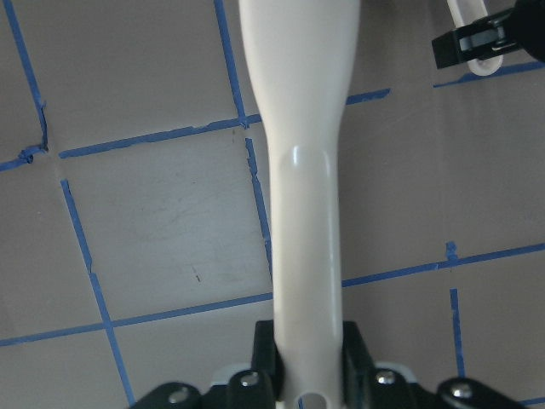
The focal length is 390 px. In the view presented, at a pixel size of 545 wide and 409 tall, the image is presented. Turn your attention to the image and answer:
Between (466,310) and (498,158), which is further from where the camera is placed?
(466,310)

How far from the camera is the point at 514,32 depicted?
0.289m

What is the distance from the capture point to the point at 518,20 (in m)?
0.283

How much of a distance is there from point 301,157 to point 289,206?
0.053 ft

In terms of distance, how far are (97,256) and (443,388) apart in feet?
1.654

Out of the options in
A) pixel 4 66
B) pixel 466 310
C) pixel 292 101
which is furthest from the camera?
pixel 466 310

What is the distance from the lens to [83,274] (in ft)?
1.741

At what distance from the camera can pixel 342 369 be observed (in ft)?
0.468

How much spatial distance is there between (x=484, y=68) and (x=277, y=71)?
35.2cm

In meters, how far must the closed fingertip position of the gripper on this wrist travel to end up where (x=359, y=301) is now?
0.407

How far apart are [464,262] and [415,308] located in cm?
9.2

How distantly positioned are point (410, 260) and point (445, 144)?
159 millimetres

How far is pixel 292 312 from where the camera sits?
0.128 meters

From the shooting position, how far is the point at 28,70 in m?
0.469

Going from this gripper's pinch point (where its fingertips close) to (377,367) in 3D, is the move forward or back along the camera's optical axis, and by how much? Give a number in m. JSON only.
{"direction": "back", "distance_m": 0.041}

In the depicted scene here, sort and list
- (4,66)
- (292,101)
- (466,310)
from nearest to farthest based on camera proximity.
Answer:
(292,101)
(4,66)
(466,310)

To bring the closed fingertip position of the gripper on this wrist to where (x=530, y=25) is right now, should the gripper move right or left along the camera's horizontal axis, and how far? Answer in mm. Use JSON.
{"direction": "right", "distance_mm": 166}

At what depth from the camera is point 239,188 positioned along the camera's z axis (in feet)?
1.666

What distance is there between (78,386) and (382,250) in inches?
18.74

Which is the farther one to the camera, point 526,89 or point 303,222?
point 526,89

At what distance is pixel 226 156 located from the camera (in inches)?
19.60

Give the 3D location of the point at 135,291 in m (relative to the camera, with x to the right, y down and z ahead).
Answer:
(-0.189, 0.117, 0.538)

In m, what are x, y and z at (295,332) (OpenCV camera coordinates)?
(0.007, 0.041, 0.128)

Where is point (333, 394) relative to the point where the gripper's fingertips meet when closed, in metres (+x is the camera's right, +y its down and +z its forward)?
(0.007, 0.004, -0.031)

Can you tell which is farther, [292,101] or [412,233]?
[412,233]

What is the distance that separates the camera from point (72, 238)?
51.9cm

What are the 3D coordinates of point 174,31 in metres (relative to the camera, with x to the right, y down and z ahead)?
(-0.118, -0.205, 0.462)
